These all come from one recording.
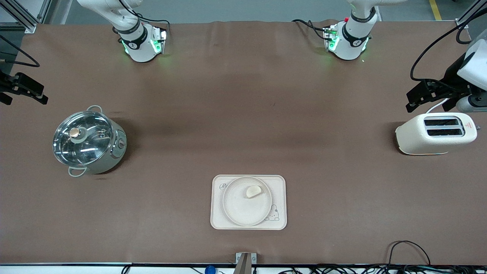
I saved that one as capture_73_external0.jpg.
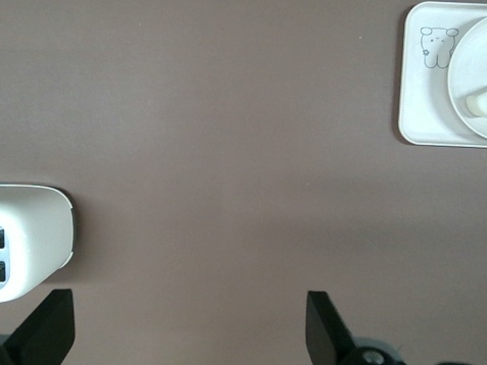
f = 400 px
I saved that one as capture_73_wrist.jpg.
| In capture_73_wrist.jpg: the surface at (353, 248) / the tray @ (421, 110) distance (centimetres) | 24.4 |
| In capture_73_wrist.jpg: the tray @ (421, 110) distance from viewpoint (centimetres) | 63.8 |
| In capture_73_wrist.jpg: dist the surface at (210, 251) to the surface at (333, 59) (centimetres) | 36.1 |
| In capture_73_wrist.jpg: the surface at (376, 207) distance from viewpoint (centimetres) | 65.4 |
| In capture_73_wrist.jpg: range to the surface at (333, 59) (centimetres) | 62.4 |
